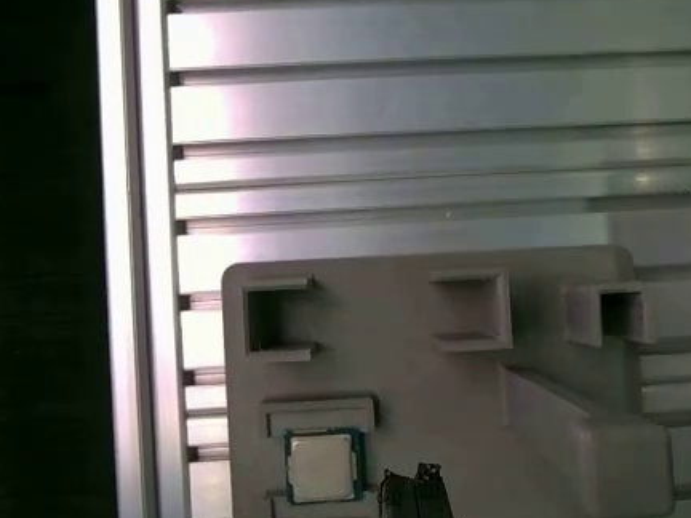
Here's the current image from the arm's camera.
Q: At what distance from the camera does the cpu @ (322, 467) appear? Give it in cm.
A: 31.6 cm
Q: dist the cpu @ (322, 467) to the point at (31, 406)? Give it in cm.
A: 105.5 cm
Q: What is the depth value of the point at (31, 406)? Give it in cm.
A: 119.0 cm
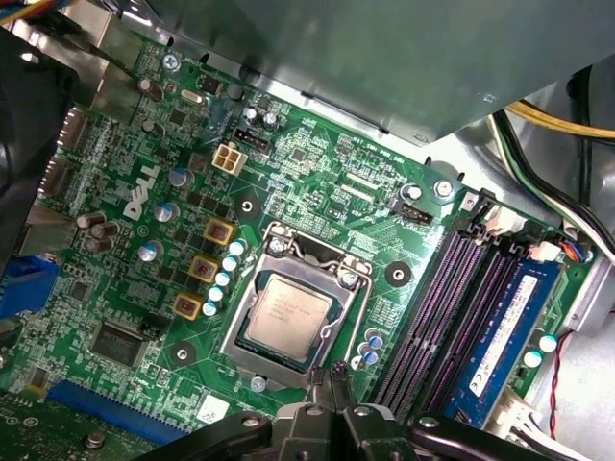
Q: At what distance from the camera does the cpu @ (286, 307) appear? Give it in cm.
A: 17.0 cm
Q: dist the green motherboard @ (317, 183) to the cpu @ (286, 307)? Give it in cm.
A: 5.7 cm
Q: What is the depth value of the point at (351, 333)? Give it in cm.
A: 17.6 cm
